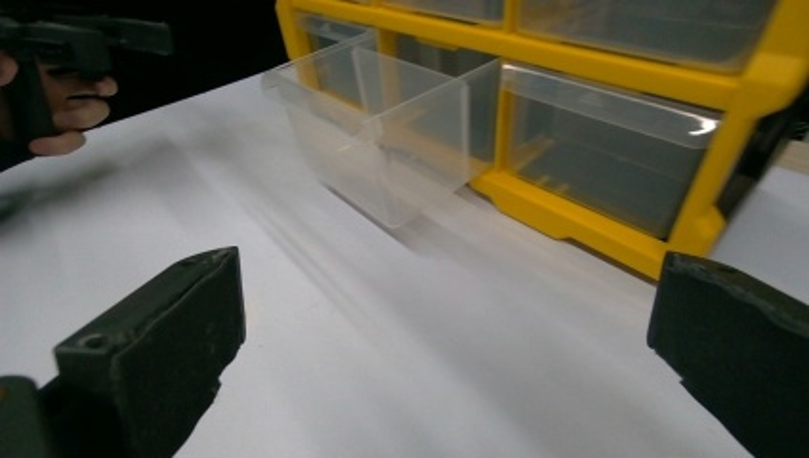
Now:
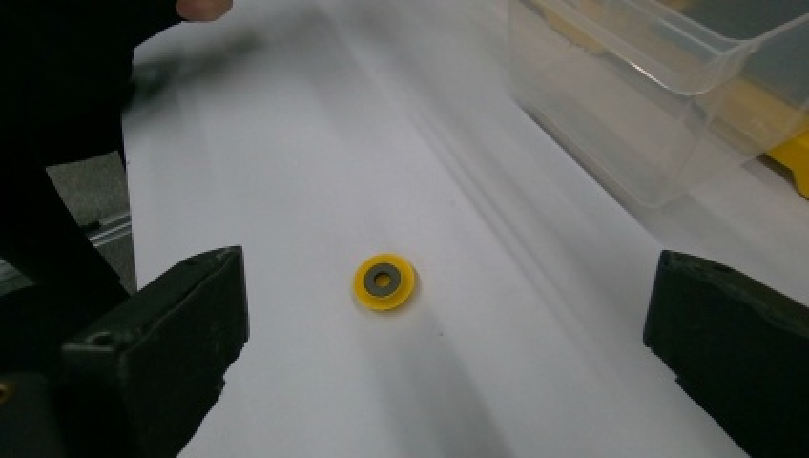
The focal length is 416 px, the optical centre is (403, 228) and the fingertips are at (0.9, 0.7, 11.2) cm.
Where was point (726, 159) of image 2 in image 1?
[437, 186]
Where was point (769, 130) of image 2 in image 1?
[454, 168]
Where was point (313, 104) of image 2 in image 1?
[160, 206]
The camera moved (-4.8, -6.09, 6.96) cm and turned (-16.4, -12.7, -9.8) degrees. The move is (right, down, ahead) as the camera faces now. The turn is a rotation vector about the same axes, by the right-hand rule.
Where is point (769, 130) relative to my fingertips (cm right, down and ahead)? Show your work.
In image 1: (454, 168)
Lens distortion: small
With the camera's turn undone = (454, 168) rotated by (16.4, 12.7, 9.8) degrees = (584, 50)
Parallax in x = 584 - 769 = -185 px
Pixels from centre = 584 - 403 = 181 px
Depth = (focal length · move right - pixels from centre · move ahead) / parallax = (416 · (-4.8) - 181 · 6.96) / (-185) = (-1996.8 - 1259.76) / (-185) = -3256.56 / (-185) = 17.6 cm
Right of the camera = (x - centre x) · depth / focal length = (769 - 403) · 17.6 / 416 = 15.5 cm
Down from the camera = (y - centre y) · depth / focal length = (130 - 228) · 17.6 / 416 = -4.1 cm
From the fingertips = (right, down, depth) - fingertips = (15.5, -4.1, 17.6) - (0.9, 0.7, 11.2) = (14.6, -4.8, 6.4) cm
Between the fingers? no
